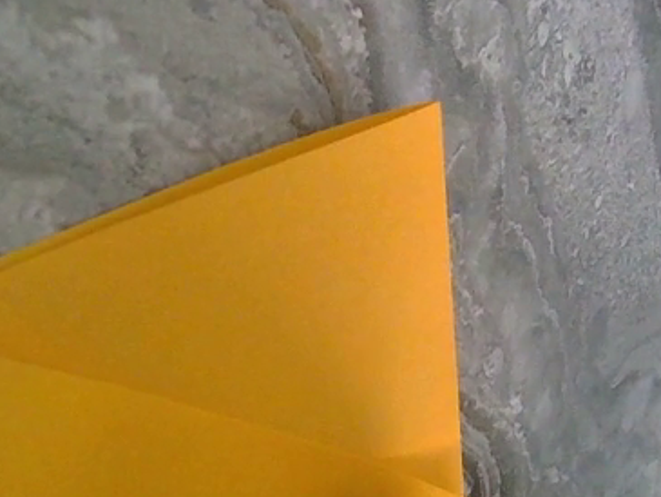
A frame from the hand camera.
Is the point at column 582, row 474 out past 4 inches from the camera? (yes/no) Yes
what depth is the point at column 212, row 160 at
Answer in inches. 2.9 inches
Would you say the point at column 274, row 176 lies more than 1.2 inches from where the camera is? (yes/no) Yes
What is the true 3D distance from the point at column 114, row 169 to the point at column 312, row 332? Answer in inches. 1.1 inches
